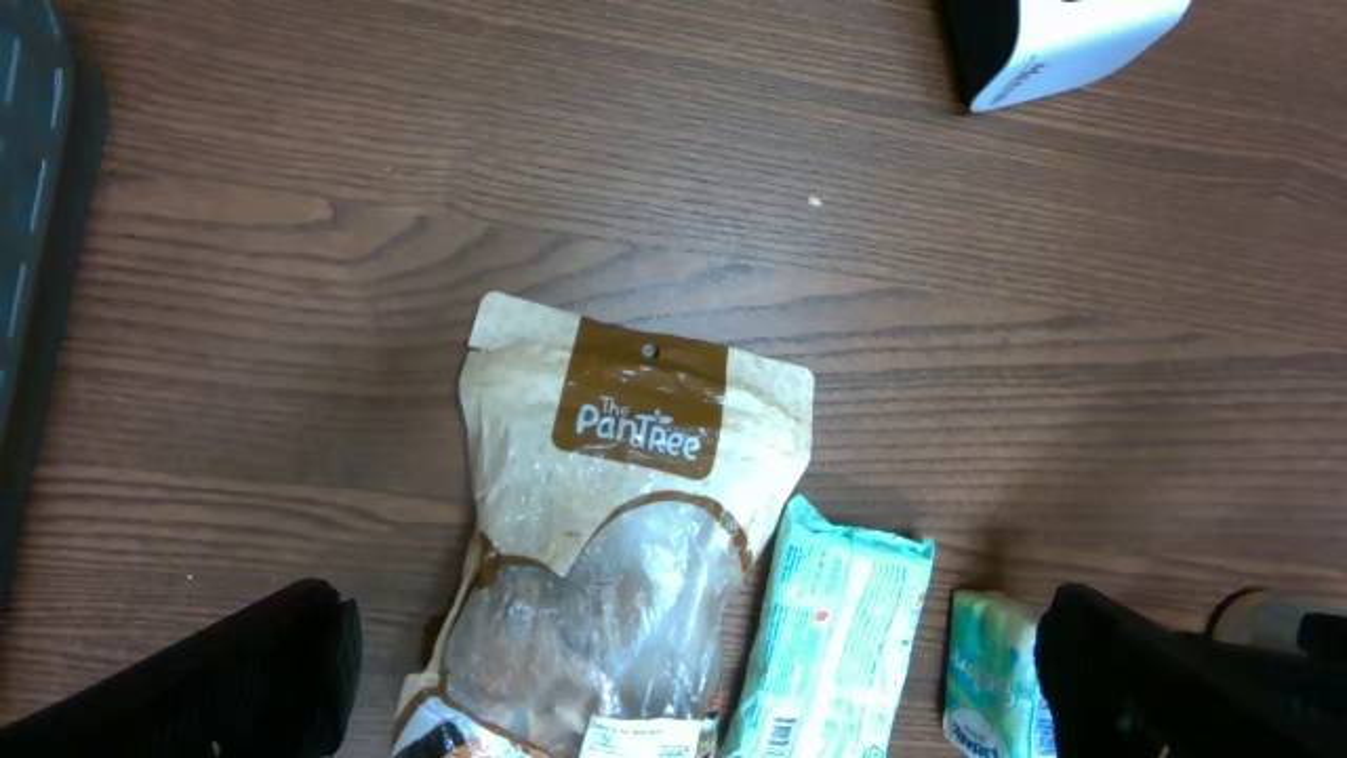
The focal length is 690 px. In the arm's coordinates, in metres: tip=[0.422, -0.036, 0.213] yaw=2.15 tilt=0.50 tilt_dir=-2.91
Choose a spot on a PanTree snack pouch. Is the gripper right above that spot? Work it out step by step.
PanTree snack pouch: pixel (632, 550)
Where the gripper would land: (588, 467)
Error right in the image ≈ 0.018 m
Error up in the image ≈ -0.035 m
Image right, in the arm's axes = (cos(yaw), sin(yaw)) = (cos(2.15), sin(2.15)) = (-0.547, 0.837)
Image up, in the arm's axes = (-sin(yaw), cos(yaw)) = (-0.837, -0.547)
Move = error right × image right + error up × image up = 0.018 × (-0.547, 0.837) + (-0.035) × (-0.837, -0.547) = (0.019, 0.034) m
Target = tip + move = (0.422, -0.036) + (0.019, 0.034) = (0.441, -0.002) m
Length of the move = √(0.019² + 0.034²) = 0.039 m
Lined up (within 0.02 m)? 0.039 ≥ 0.02, so no
